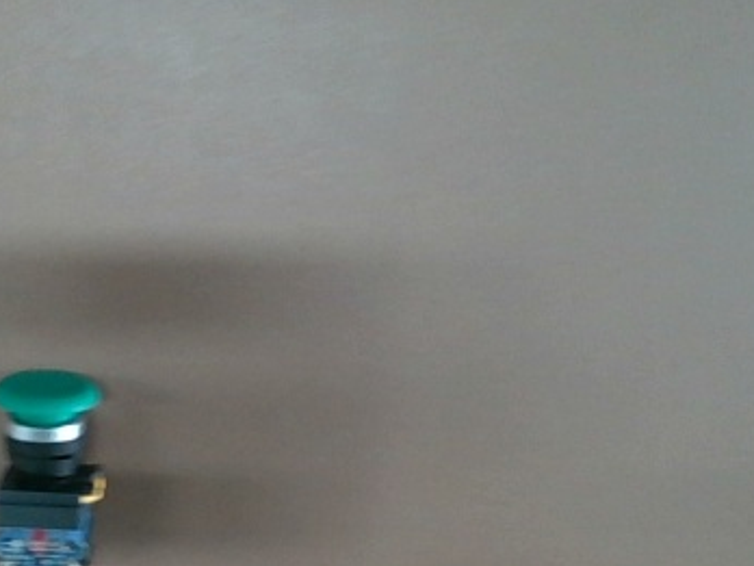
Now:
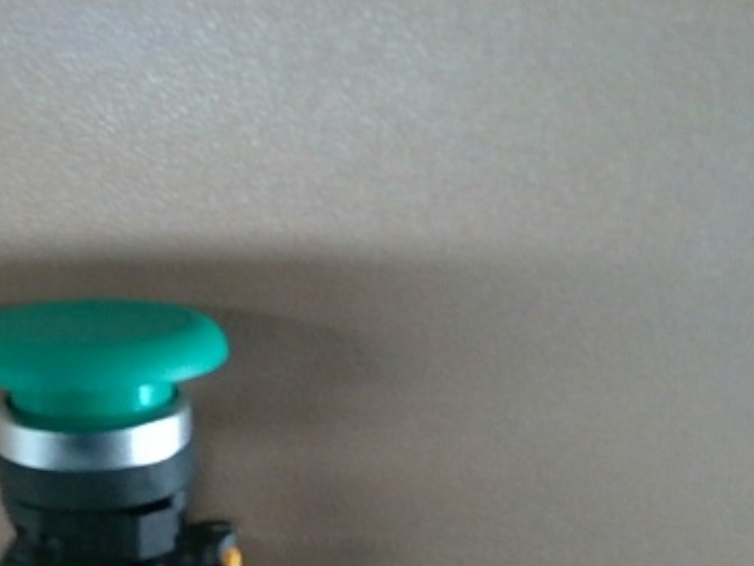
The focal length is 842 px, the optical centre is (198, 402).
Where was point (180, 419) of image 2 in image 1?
[78, 425]
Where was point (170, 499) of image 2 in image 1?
[71, 455]
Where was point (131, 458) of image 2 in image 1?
[56, 439]
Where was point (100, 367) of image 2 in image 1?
[47, 405]
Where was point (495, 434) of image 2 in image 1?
[214, 427]
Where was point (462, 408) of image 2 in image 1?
[200, 416]
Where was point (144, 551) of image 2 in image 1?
[60, 474]
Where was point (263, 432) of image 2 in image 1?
[116, 426]
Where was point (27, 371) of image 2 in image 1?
[17, 406]
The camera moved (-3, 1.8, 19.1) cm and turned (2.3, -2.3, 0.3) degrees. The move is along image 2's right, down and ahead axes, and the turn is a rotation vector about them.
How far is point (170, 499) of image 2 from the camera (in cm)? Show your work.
Match in image 1: (71, 455)
Lens distortion: small
Corrected for the turn = (71, 455) rotated by (-2.3, 2.3, -0.3) degrees = (105, 489)
Disparity in x = 105 − 170 = -65 px
Pixels from centre = 105 − 198 = -93 px
Depth = (focal length × move right − pixels from centre × move ahead) / disparity = (842 × (-3) − (-93) × 19.1) / (-65) = (-2526 − (-1776.3)) / (-65) = -749.7 / (-65) = 11.5 cm
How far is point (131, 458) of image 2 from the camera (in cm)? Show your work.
Match in image 1: (56, 439)
Lens distortion: small
Corrected for the turn = (56, 439) rotated by (-2.3, 2.3, -0.3) degrees = (91, 473)
Disparity in x = 91 − 131 = -40 px
Pixels from centre = 91 − 198 = -107 px
Depth = (focal length × move right − pixels from centre × move ahead) / disparity = (842 × (-3) − (-107) × 19.1) / (-40) = (-2526 − (-2043.7)) / (-40) = -482.3 / (-40) = 12.1 cm
